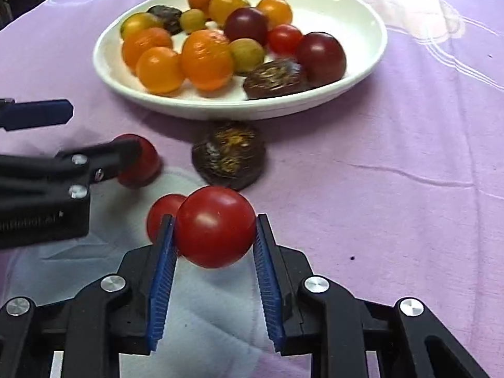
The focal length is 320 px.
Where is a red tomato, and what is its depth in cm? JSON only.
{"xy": [215, 227], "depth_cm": 10.4}
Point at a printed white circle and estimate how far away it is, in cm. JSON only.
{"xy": [214, 361], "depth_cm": 11.9}
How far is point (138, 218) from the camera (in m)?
0.178
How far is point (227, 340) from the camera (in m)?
0.126
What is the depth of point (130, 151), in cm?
16.7
